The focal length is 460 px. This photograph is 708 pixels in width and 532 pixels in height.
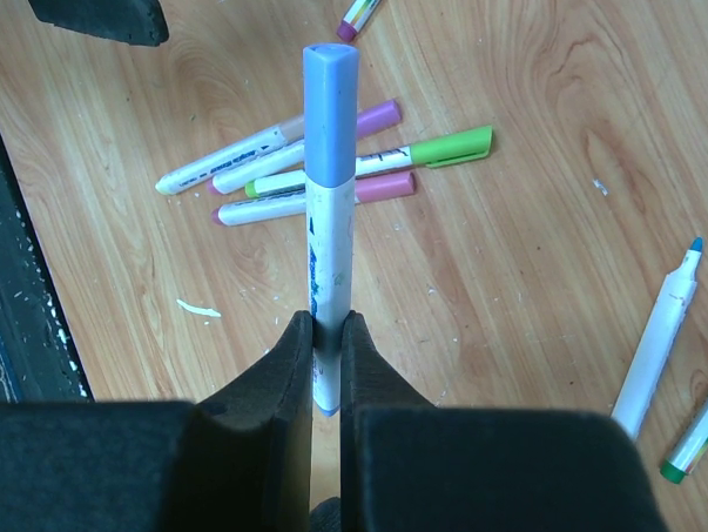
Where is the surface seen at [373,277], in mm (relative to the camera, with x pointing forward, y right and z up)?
(259, 11, -7)

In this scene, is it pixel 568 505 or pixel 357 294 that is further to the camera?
pixel 357 294

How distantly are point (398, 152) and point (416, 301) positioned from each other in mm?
81

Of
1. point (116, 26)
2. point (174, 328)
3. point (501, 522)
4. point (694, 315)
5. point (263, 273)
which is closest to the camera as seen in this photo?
point (501, 522)

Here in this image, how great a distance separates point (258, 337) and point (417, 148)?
0.483 feet

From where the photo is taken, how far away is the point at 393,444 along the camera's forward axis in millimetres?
32

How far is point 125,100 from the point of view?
0.991ft

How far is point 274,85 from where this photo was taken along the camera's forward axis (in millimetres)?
270

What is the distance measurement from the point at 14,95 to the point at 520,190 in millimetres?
359

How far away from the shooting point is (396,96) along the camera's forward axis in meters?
0.249

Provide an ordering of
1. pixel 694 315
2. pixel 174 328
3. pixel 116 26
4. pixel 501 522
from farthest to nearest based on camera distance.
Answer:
pixel 174 328
pixel 694 315
pixel 116 26
pixel 501 522

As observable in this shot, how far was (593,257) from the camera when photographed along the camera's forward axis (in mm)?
226

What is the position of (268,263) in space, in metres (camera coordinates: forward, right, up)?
(0.278, -0.052, 0.001)

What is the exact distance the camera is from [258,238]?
279 mm

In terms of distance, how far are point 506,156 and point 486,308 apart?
0.079m

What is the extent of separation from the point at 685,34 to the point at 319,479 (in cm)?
24.6

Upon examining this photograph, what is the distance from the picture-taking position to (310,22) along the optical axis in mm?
261

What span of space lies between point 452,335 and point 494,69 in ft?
0.461

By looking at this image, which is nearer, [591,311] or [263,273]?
[591,311]

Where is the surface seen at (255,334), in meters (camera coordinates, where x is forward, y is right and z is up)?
(0.284, -0.061, -0.042)

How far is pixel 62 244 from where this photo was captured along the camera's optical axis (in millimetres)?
326

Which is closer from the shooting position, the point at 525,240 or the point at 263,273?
the point at 525,240

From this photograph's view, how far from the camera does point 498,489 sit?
0.098 ft
